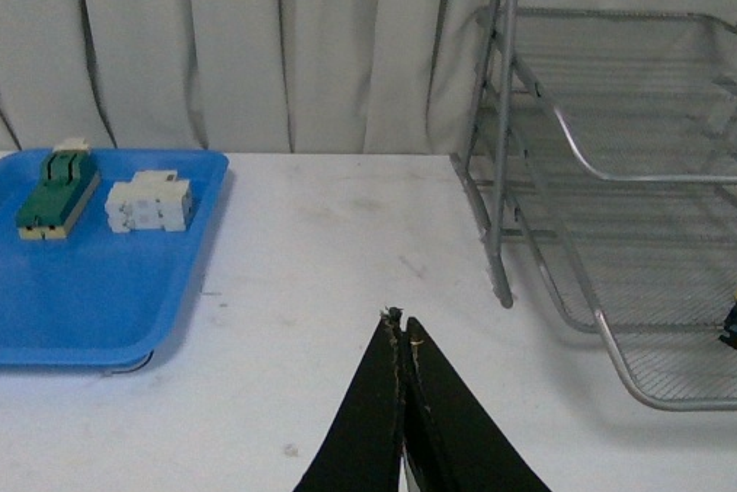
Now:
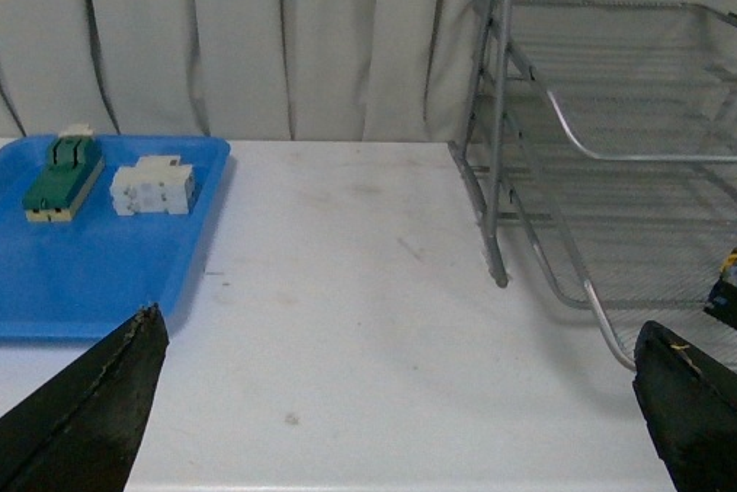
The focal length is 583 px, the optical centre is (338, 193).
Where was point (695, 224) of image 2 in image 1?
[704, 241]
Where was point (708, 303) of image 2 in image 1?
[724, 331]
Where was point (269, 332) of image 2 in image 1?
[267, 356]
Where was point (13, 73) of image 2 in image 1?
[8, 86]
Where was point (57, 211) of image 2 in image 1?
[51, 229]
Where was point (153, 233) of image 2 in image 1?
[149, 251]
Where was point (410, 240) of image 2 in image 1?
[412, 258]
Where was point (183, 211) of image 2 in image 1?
[180, 228]
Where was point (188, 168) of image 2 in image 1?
[185, 183]
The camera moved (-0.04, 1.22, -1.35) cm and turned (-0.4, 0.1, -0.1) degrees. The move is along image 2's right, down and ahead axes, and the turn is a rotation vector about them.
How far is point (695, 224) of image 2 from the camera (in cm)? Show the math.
Match in image 1: (704, 241)
Lens distortion: small
Corrected for the turn = (704, 241) rotated by (0.4, -0.1, 0.1) degrees = (702, 237)
Parallax in y = 237 - 224 = 13 px
Pixels from centre = 237 - 193 = 44 px
Depth = (focal length * move down - pixels from centre * move ahead) / parallax = (583 * 1.22 - 44 * (-1.35)) / 13 = (711.26 - (-59.4)) / 13 = 770.66 / 13 = 59.3 cm
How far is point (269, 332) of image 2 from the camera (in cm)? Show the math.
Match in image 1: (267, 356)
Lens distortion: small
Corrected for the turn = (267, 356) rotated by (0.4, -0.1, 0.1) degrees = (266, 352)
Parallax in y = 352 - 332 = 20 px
Pixels from centre = 352 - 193 = 159 px
Depth = (focal length * move down - pixels from centre * move ahead) / parallax = (583 * 1.22 - 159 * (-1.35)) / 20 = (711.26 - (-214.65)) / 20 = 925.91 / 20 = 46.3 cm
